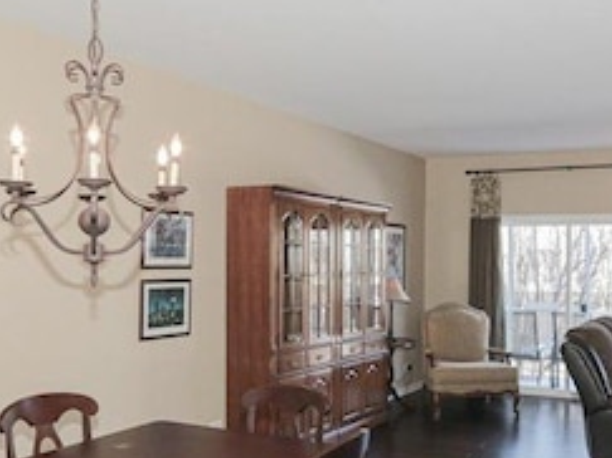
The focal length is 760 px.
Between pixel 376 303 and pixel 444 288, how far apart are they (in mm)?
2046

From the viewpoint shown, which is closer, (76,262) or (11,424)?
(11,424)

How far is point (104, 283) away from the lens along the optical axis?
4571 millimetres

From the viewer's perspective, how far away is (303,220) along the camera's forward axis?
581 cm

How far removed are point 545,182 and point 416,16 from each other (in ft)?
15.7

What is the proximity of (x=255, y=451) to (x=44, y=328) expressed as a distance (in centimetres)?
170

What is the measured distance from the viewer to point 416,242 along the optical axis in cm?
861

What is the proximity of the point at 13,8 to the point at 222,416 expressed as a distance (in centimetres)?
295

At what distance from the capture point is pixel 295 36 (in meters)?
4.17

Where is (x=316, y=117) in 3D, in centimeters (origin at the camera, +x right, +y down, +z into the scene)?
(10, -93, 642)

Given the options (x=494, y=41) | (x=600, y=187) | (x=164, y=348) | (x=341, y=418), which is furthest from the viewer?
(x=600, y=187)

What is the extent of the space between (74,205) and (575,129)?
4.41m

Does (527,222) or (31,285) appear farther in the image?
(527,222)

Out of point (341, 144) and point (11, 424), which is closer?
point (11, 424)

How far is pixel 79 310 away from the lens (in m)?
4.42

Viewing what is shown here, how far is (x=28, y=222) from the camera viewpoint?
13.4 feet

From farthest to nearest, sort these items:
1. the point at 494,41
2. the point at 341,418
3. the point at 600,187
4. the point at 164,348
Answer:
the point at 600,187
the point at 341,418
the point at 164,348
the point at 494,41

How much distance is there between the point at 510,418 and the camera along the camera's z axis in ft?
23.0

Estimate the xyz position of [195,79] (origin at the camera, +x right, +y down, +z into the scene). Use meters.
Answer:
(-0.71, -0.99, 5.20)

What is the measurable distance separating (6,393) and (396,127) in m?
4.01

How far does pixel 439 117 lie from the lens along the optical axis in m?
6.22

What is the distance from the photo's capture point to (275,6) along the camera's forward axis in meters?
3.70

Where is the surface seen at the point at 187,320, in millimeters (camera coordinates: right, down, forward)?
(-773, 622, 5165)
